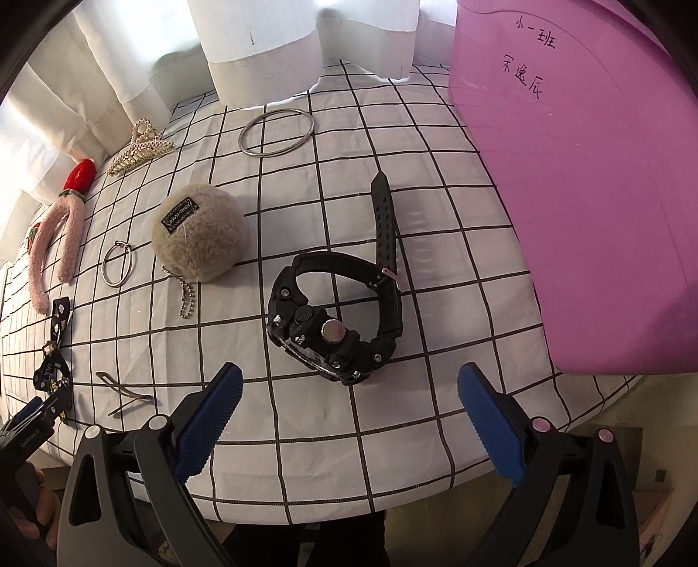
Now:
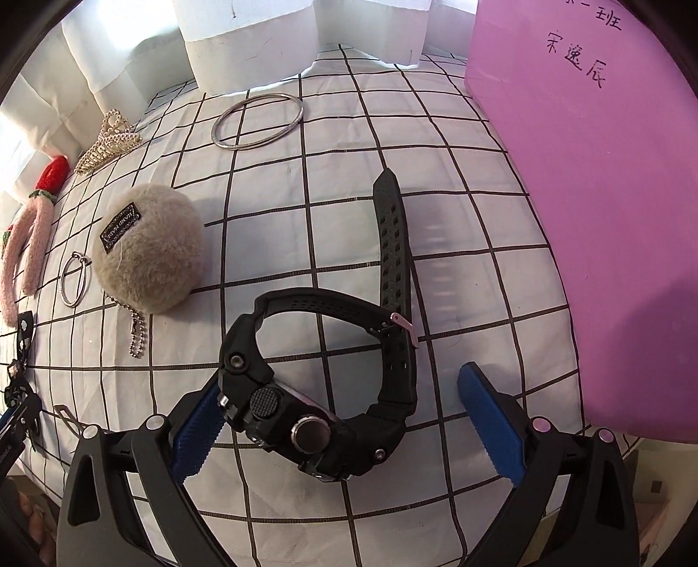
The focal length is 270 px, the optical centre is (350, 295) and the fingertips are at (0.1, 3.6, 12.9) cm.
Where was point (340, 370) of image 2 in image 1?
[350, 315]
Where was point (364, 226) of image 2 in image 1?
[364, 214]
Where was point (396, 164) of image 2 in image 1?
[388, 167]
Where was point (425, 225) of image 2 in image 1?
[409, 212]
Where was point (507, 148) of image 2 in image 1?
[480, 148]
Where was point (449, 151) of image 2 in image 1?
[431, 155]
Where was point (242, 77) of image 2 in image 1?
[261, 94]
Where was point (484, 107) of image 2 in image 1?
[463, 114]
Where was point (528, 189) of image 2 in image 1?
[495, 181]
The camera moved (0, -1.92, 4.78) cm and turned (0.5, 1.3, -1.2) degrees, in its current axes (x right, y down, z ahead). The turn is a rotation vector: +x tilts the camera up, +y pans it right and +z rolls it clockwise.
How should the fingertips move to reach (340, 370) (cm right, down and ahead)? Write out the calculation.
In image 1: (350, 315)
Lens distortion: small
With the camera's turn undone = (350, 315) rotated by (-0.5, -1.3, 1.2) degrees = (343, 317)
Shift in y = 317 - 370 = -53 px
Pixels from centre = 317 - 295 = 22 px
Depth = (focal length · move down - pixels from centre · move ahead) / shift = (270 · (-1.92) - 22 · 4.78) / (-53) = (-518.4 - 105.16) / (-53) = -623.56 / (-53) = 11.8 cm
Right of the camera = (x - centre x) · depth / focal length = (340 - 350) · 11.8 / 270 = -0.4 cm
Down from the camera = (y - centre y) · depth / focal length = (370 - 295) · 11.8 / 270 = 3.3 cm
Offset = (right, down, depth) - fingertips = (-0.4, 3.3, 11.8) - (0.1, 3.6, 12.9) = (-0.5, -0.3, -1.1) cm
Between the fingers? yes
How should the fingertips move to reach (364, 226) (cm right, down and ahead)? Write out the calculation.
In image 1: (364, 214)
Lens distortion: small
With the camera's turn undone = (364, 214) rotated by (-0.5, -1.3, 1.2) degrees = (359, 217)
Shift in y = 217 - 226 = -9 px, too small to triangulate
Depth by eye ≈ 13.5 cm
Right of the camera = (x - centre x) · depth / focal length = (364 - 350) · 13.5 / 270 = 0.7 cm
Down from the camera = (y - centre y) · depth / focal length = (226 - 295) · 13.5 / 270 = -3.5 cm
Offset = (right, down, depth) - fingertips = (0.7, -3.5, 13.5) - (0.1, 3.6, 12.9) = (0.6, -7.1, 0.6) cm
Between the fingers? no
